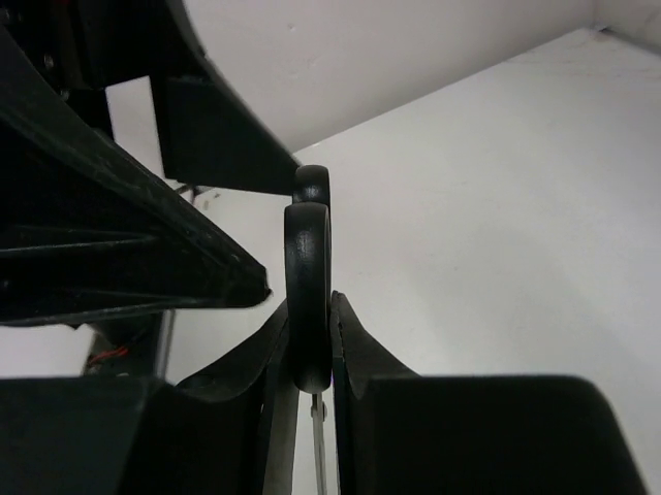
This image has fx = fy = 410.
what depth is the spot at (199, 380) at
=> 0.075 metres
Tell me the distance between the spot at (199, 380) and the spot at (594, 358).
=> 0.325 metres
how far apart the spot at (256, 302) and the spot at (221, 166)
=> 0.105 metres
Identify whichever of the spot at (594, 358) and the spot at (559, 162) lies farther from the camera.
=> The spot at (559, 162)
